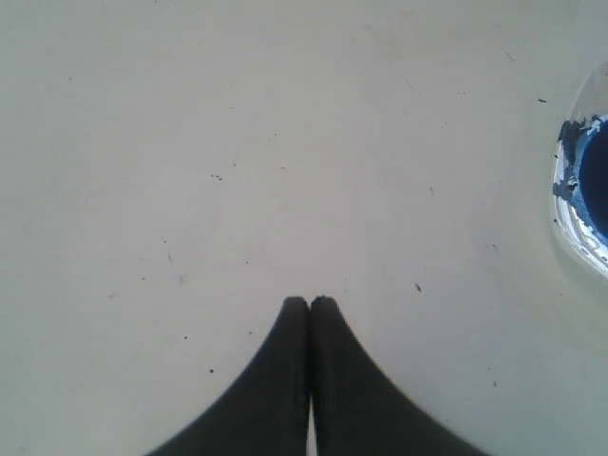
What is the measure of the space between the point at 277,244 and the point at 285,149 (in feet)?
0.28

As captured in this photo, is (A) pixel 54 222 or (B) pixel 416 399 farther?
(A) pixel 54 222

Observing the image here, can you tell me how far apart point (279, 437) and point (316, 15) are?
46.6 cm

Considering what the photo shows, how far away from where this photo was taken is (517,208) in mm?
302

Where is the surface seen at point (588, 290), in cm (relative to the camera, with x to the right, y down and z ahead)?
(15.8, 4.6, 26.2)

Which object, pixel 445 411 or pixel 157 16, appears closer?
pixel 445 411

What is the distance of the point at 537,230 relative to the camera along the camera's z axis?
291 millimetres

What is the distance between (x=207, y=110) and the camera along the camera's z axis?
0.36 m

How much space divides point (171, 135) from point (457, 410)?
0.837ft

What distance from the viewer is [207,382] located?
8.75 inches

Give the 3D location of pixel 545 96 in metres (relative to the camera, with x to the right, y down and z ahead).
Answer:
(0.199, -0.091, 0.388)

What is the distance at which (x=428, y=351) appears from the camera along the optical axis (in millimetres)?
235

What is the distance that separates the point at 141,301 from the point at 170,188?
8.4cm

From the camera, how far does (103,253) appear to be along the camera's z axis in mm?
270

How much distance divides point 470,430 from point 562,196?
15.7 cm

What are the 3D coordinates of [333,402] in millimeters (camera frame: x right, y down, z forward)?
(5, 30, 73)

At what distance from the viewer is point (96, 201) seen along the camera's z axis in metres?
0.30

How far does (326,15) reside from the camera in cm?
47.2

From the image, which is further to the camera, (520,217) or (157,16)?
(157,16)

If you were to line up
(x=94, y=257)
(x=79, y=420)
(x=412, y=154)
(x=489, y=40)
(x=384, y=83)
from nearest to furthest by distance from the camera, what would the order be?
1. (x=79, y=420)
2. (x=94, y=257)
3. (x=412, y=154)
4. (x=384, y=83)
5. (x=489, y=40)

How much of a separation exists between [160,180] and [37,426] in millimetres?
155

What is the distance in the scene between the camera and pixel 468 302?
0.836 ft

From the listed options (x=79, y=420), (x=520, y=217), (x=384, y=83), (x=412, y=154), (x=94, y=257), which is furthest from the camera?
(x=384, y=83)
